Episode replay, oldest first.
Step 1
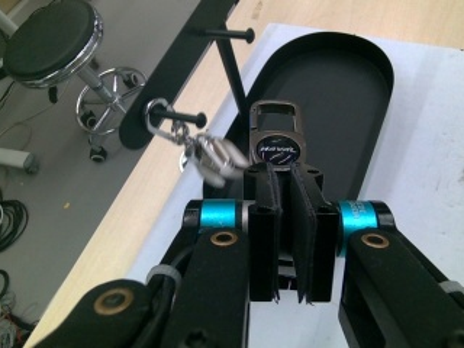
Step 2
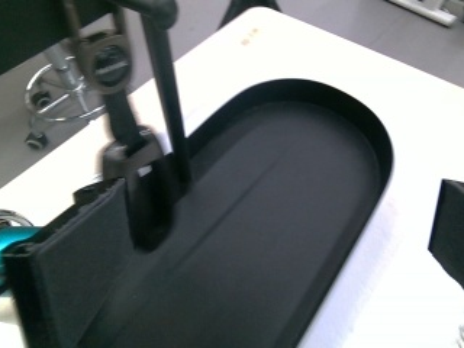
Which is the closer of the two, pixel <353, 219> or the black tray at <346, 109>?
Pixel <353, 219>
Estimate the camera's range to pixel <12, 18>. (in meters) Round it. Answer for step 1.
2.0 metres
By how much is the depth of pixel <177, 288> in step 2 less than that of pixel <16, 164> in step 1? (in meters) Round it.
1.1 metres
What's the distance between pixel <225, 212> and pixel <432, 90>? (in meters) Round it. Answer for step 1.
0.4 metres
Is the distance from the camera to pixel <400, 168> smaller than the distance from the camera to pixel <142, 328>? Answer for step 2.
No
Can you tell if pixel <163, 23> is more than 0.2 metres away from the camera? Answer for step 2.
No
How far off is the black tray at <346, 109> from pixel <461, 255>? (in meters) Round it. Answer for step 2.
0.2 metres
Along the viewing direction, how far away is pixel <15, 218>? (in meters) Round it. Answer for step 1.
1.3 metres
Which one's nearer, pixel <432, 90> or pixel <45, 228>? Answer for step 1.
Pixel <432, 90>
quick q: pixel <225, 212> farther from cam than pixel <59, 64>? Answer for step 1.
No
